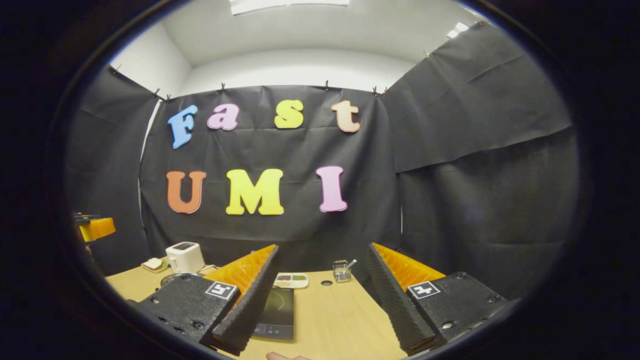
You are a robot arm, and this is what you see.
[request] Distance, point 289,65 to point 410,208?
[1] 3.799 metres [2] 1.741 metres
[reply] 2
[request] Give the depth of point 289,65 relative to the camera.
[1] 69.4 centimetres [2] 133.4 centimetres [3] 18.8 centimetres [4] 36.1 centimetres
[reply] 2
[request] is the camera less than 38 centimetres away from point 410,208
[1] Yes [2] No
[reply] 2
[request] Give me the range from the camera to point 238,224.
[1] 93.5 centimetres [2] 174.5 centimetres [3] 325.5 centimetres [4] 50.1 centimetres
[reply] 1
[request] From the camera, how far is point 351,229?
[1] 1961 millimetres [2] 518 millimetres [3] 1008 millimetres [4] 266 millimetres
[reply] 3
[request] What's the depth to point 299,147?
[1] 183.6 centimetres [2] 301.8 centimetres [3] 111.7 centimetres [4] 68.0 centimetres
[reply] 3
